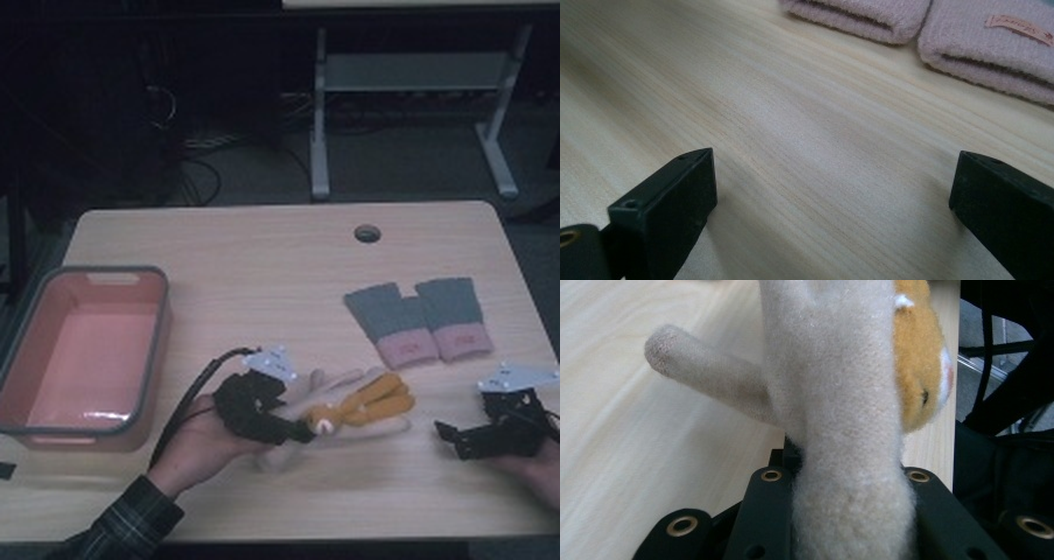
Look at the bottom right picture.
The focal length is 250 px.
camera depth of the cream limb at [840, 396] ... 7.1 cm
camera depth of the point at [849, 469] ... 6.7 cm
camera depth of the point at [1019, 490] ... 29.0 cm
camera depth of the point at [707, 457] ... 14.8 cm
